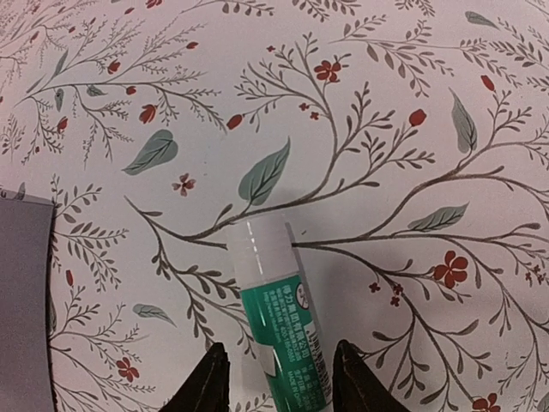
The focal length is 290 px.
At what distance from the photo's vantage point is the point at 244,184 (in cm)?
12.7

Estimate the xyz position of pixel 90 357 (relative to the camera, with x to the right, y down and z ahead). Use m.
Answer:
(-0.105, 0.087, 0.128)

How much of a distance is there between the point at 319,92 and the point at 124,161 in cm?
10.6

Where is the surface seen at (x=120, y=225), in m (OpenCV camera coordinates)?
(-0.079, 0.011, 0.136)

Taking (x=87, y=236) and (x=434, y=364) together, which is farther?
(x=87, y=236)

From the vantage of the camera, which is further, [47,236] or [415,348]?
[47,236]

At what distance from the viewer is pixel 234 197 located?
4.99 inches

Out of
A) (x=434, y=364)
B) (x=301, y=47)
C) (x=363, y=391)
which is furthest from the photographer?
(x=301, y=47)

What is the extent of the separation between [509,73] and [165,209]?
7.65 inches

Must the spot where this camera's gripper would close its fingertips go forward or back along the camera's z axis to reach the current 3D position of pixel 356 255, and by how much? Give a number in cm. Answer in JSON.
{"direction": "forward", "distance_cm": 2.1}

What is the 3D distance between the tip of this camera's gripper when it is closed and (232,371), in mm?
36

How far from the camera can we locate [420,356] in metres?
0.102

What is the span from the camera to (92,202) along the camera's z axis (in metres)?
0.142

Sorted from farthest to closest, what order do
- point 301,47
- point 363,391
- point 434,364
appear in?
point 301,47
point 434,364
point 363,391

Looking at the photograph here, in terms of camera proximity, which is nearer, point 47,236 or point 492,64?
point 492,64

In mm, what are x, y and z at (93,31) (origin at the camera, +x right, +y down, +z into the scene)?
(-143, -136, 171)

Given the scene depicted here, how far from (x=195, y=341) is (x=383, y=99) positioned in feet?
0.457

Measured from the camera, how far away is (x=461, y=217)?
10.8 centimetres

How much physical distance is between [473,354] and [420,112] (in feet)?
0.367

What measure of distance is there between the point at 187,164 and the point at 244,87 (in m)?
0.047

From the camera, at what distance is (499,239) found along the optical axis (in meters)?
0.103

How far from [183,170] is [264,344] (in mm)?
86

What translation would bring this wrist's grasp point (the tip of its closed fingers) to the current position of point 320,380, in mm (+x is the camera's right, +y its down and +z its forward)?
(14, 10, -3)

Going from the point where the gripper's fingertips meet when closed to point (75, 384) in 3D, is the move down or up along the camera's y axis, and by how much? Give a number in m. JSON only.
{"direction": "down", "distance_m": 0.058}

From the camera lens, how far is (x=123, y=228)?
0.135 m

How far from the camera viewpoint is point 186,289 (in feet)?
0.407

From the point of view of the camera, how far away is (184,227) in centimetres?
12.9
